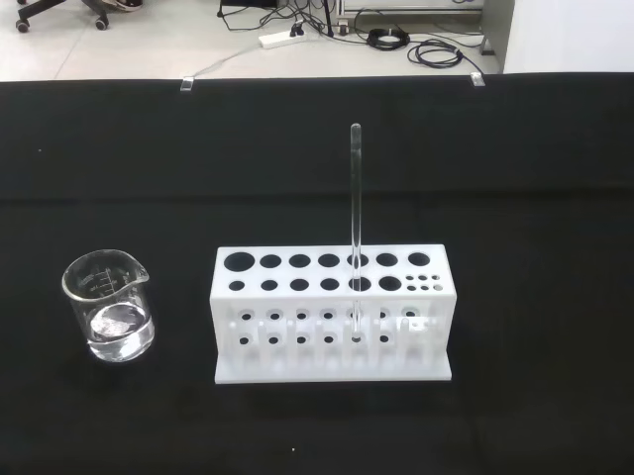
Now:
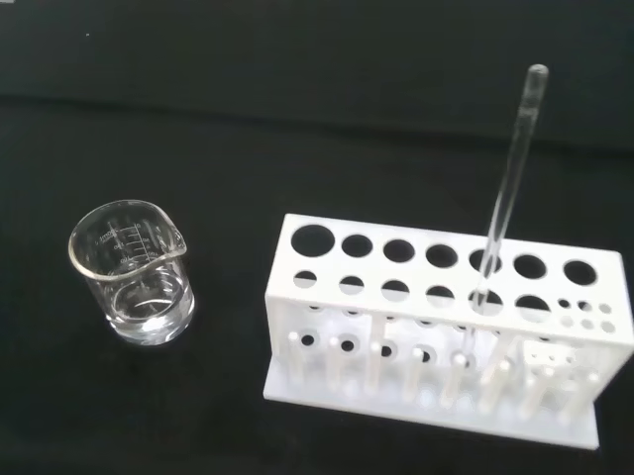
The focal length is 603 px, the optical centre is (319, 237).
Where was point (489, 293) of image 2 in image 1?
[362, 278]
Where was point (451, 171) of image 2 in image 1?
[336, 217]
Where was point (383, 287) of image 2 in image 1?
[291, 283]
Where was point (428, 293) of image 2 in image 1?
[321, 283]
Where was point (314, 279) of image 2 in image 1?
[243, 285]
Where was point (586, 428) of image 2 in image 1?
[443, 366]
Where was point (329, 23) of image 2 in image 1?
[234, 124]
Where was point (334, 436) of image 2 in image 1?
[270, 400]
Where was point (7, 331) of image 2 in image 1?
[7, 367]
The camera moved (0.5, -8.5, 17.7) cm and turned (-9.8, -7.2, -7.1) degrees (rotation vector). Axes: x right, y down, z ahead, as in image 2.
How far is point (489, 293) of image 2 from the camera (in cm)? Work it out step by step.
Same point in image 1: (362, 278)
Lens distortion: small
Corrected for the turn = (362, 278) rotated by (9.8, 7.2, 7.1) degrees = (440, 184)
Parallax in y = 184 − 293 = -109 px
Pixels from centre = 184 − 237 = -53 px
Depth = (focal length × move down − pixels from centre × move ahead) ÷ parallax = (603 × (-8.5) − (-53) × 17.7) ÷ (-109) = (-5125.5 − (-938.1)) ÷ (-109) = -4187.4 ÷ (-109) = 38.4 cm
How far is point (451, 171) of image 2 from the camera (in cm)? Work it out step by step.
Same point in image 1: (336, 217)
Lens distortion: small
Corrected for the turn = (336, 217) rotated by (9.8, 7.2, 7.1) degrees = (423, 119)
Parallax in y = 119 − 171 = -52 px
Pixels from centre = 119 − 237 = -118 px
Depth = (focal length × move down − pixels from centre × move ahead) ÷ parallax = (603 × (-8.5) − (-118) × 17.7) ÷ (-52) = (-5125.5 − (-2088.6)) ÷ (-52) = -3036.9 ÷ (-52) = 58.4 cm
